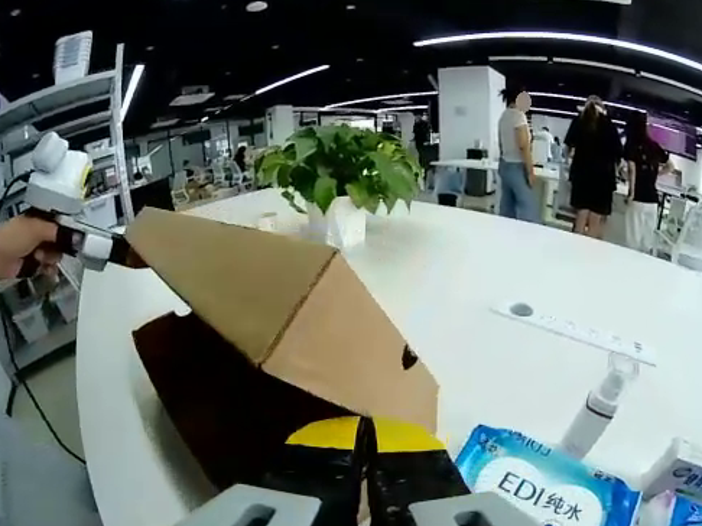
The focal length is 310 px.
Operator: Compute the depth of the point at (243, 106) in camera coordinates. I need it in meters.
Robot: 5.86
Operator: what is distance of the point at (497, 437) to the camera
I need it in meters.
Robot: 0.20
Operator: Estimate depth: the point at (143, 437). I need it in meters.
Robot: 0.24
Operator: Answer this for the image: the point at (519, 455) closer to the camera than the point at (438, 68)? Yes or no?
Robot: yes
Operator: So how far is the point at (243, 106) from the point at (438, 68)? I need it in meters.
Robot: 4.17
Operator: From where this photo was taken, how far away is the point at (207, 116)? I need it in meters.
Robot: 5.66
